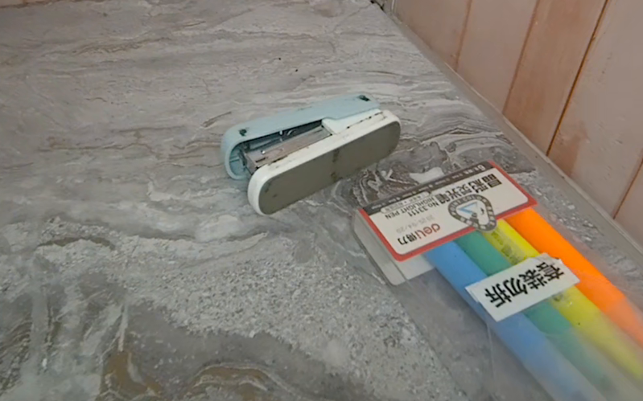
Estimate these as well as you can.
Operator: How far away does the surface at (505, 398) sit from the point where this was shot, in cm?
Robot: 24.0 centimeters
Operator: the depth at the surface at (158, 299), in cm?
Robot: 26.4 centimeters
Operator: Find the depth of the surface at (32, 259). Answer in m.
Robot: 0.275 meters
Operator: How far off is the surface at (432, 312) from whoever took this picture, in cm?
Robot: 26.7 centimeters
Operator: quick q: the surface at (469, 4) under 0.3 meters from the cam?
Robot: No
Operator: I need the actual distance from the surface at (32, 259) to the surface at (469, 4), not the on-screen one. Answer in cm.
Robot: 39.0 centimeters
